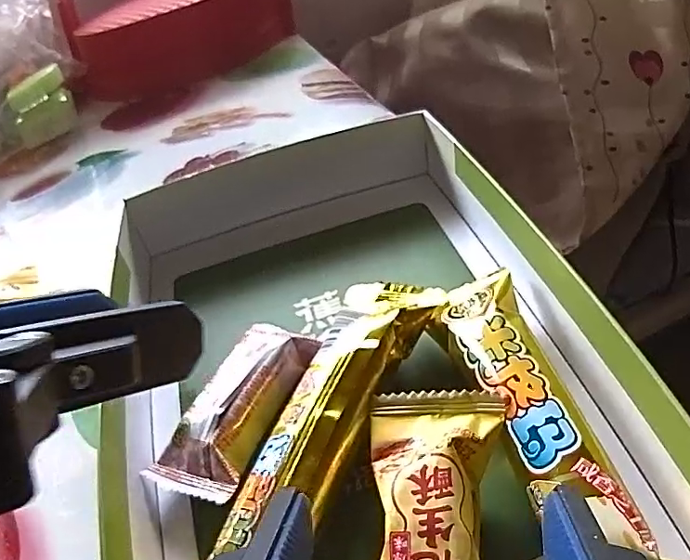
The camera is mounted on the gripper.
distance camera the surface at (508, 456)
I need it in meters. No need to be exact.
0.14
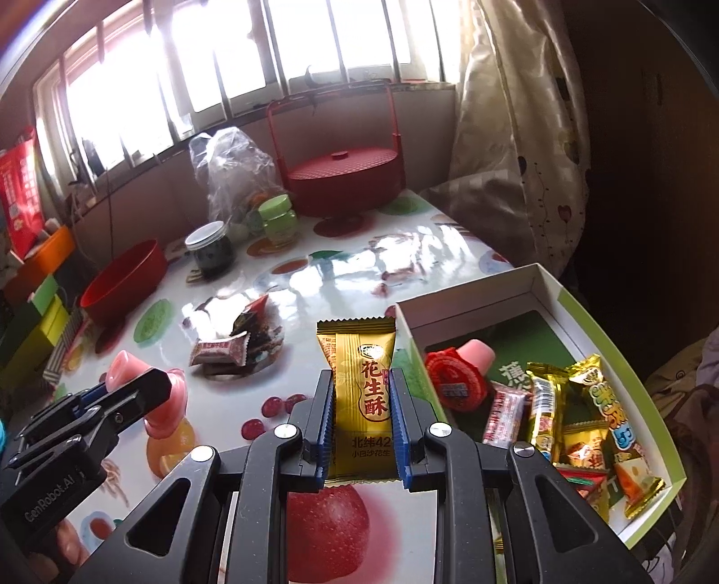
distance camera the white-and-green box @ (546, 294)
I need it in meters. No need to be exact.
0.22
